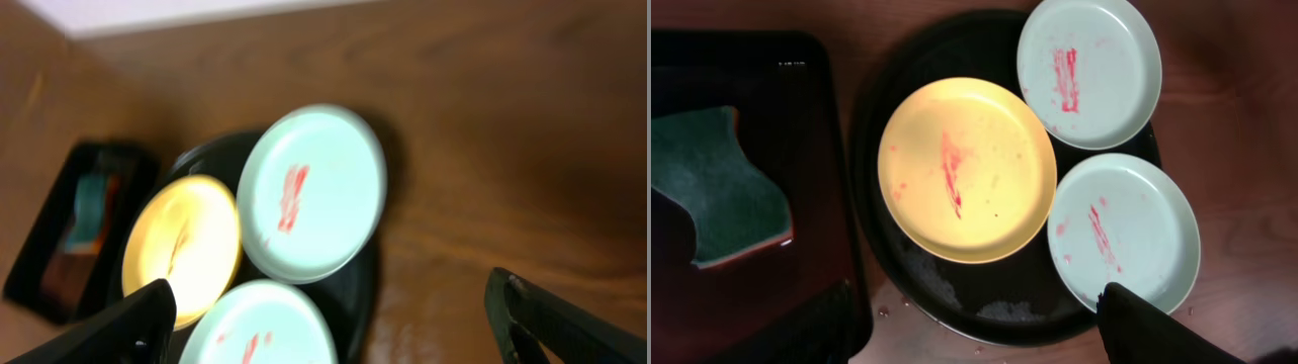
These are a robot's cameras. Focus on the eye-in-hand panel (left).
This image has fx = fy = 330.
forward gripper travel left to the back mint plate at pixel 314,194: 25.1 cm
